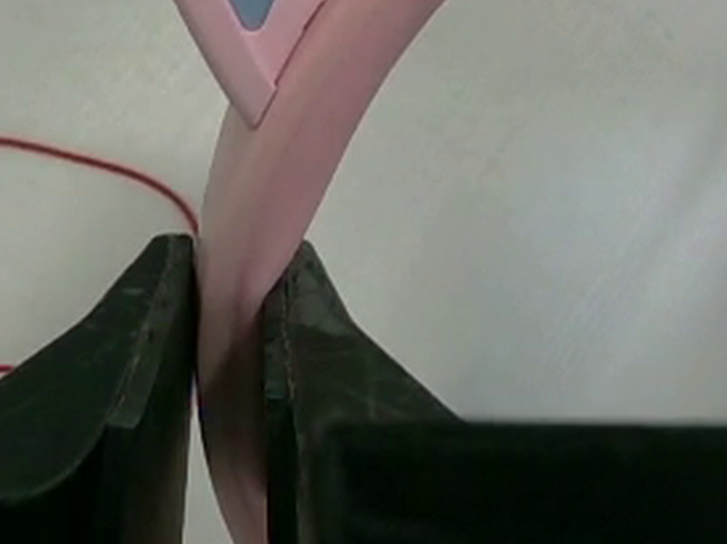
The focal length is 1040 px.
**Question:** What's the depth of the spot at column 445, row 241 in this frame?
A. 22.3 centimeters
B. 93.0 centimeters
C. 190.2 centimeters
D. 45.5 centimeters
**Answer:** D

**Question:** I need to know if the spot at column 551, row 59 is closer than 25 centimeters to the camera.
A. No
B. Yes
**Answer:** A

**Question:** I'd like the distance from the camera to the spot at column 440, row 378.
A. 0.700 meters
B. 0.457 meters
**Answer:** B

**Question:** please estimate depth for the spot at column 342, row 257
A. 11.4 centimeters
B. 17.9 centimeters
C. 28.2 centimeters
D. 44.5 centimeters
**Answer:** D

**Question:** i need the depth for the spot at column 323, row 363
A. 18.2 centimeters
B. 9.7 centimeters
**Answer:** B

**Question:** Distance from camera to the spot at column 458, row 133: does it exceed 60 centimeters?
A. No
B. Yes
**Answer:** A

